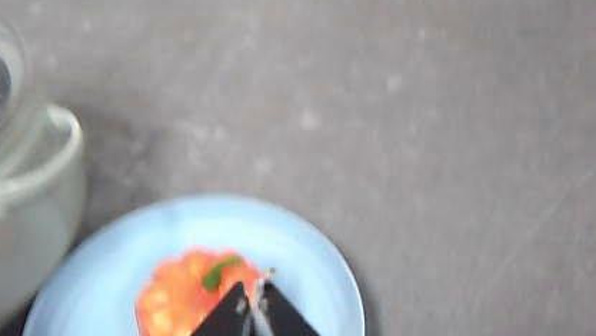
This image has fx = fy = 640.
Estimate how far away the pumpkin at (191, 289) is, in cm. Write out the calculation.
Actual span: about 6.8 cm
Edge pixels: (139, 330), (237, 255)
Apparent span = sqrt((237 - 139)^2 + (330 - 255)^2) = 123 px
Depth = focal length * actual span / apparent span = 640 * 6.8 / 123 = 35.4 cm
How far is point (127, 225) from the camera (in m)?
0.438
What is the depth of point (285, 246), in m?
0.428
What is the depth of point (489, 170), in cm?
47.2
